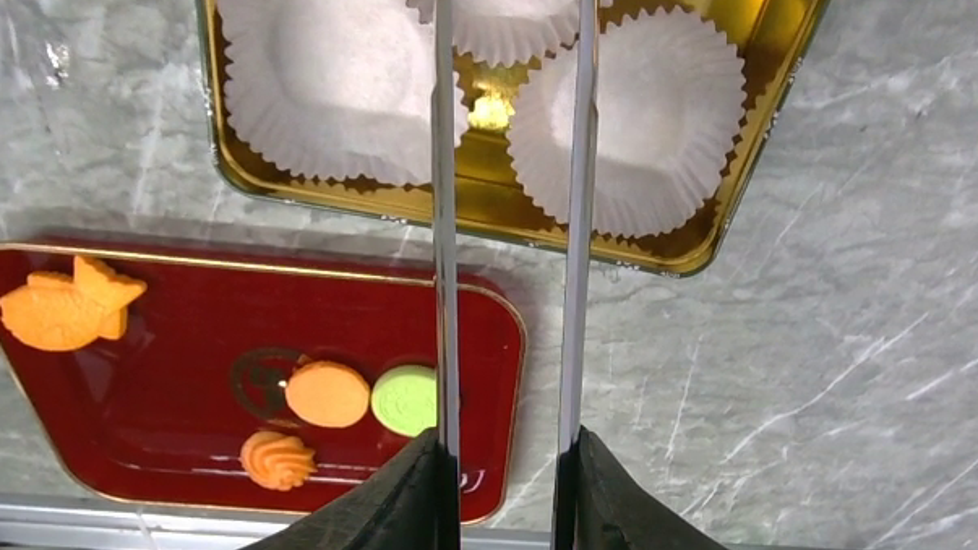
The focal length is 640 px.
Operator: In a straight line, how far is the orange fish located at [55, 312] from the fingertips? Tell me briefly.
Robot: Estimated at 24.5 cm.
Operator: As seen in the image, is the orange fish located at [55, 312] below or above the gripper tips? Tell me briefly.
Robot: The orange fish located at [55, 312] appears above the gripper tips in the image.
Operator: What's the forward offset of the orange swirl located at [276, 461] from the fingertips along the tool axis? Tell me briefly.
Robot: 9.9 cm more.
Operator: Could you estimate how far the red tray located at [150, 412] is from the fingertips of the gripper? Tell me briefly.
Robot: Roughly 27.6 cm.
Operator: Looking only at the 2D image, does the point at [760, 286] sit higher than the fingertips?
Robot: Yes.
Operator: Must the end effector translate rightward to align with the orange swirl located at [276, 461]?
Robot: no
